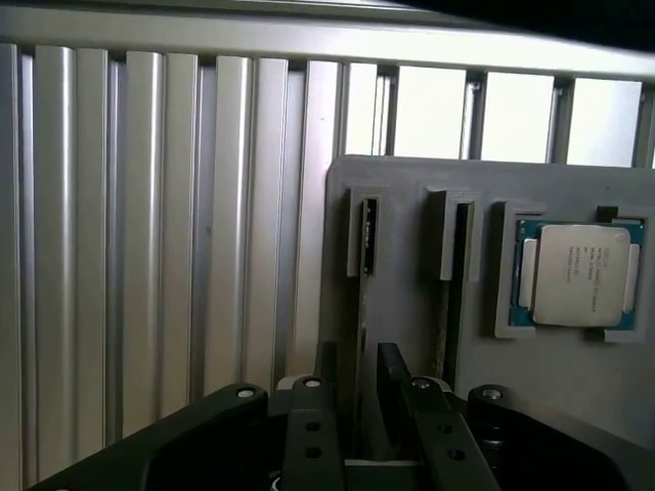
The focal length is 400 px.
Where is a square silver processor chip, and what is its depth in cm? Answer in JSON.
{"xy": [583, 258], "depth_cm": 16.5}
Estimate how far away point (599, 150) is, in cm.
18.2
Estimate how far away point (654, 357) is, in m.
0.183
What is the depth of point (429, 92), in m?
0.181
